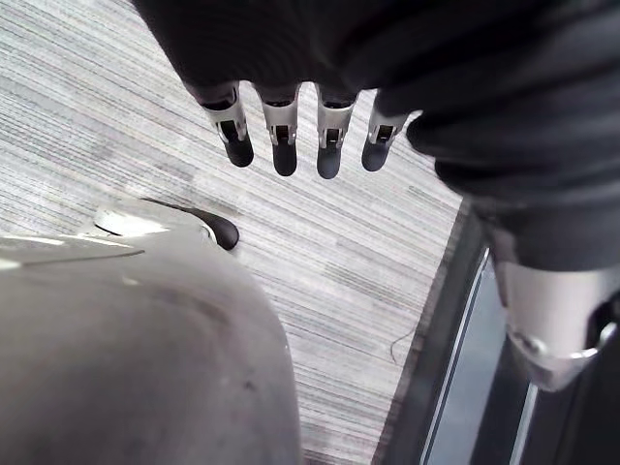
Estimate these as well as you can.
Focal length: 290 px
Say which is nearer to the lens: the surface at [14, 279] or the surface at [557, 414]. The surface at [14, 279]
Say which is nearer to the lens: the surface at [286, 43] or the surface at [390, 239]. The surface at [286, 43]
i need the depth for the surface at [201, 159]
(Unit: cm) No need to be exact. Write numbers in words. Fifty-four centimetres
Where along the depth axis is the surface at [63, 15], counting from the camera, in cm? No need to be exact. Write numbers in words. Forty-eight centimetres
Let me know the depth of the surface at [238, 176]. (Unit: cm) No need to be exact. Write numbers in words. Fifty-five centimetres
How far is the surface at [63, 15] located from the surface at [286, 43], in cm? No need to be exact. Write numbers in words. Sixty-seven centimetres
